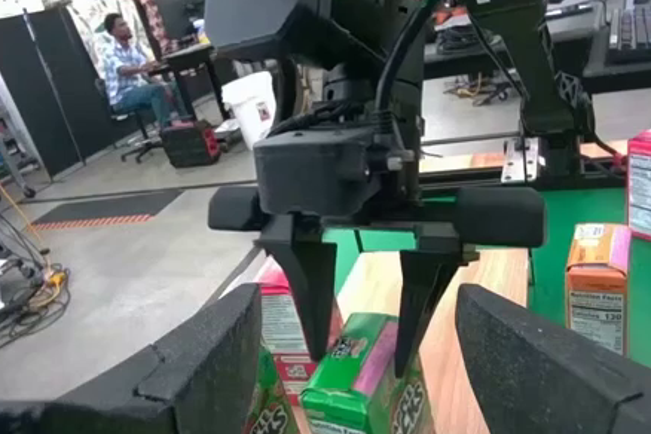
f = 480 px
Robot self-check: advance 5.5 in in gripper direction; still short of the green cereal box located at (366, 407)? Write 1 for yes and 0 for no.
0
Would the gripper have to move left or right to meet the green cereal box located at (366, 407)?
right
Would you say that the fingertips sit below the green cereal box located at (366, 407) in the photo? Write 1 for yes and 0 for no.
0
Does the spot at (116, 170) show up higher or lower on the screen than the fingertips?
higher
